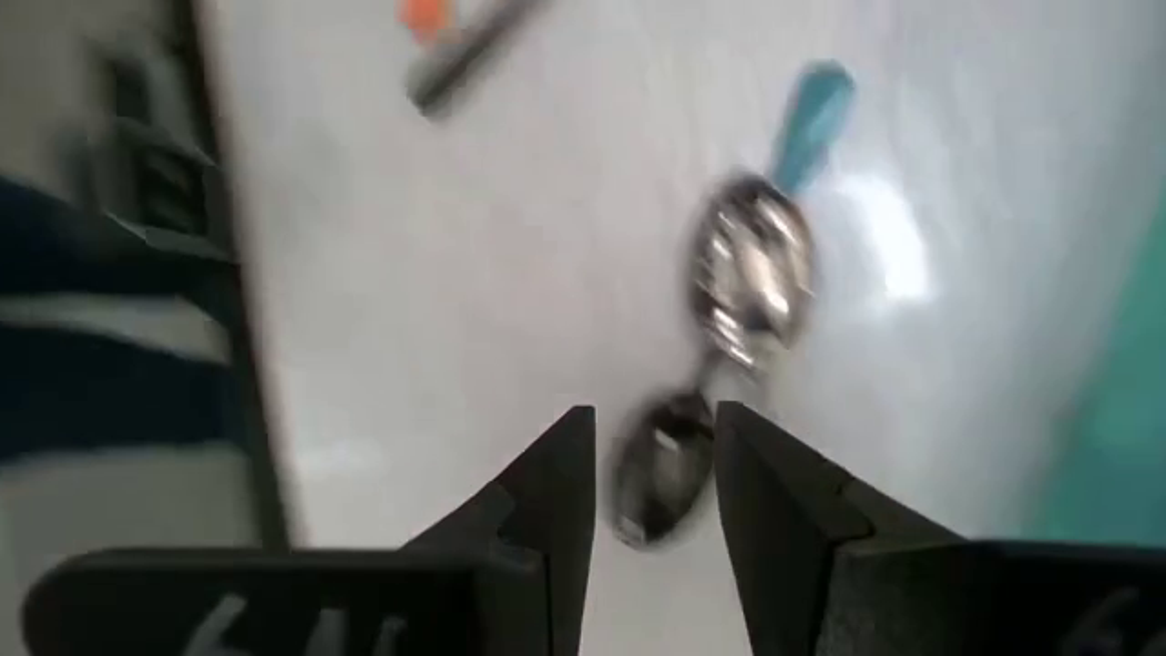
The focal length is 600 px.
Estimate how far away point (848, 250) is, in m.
0.199
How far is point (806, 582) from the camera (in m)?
0.068
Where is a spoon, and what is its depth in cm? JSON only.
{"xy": [755, 248], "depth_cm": 20.7}
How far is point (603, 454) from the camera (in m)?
0.216
